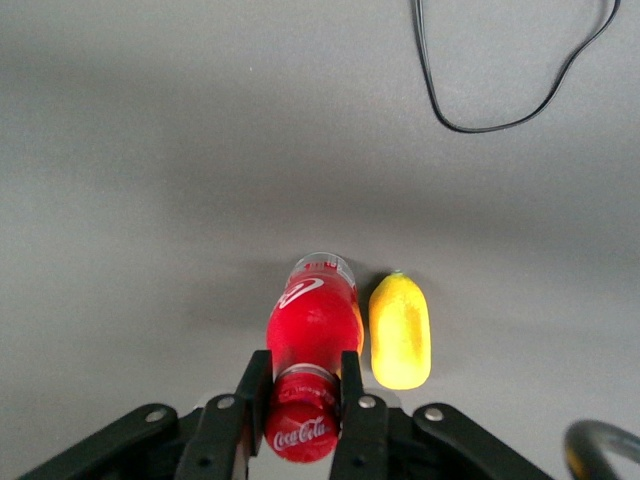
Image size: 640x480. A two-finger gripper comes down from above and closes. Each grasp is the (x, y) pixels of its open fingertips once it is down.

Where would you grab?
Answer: [[354, 324], [437, 321]]

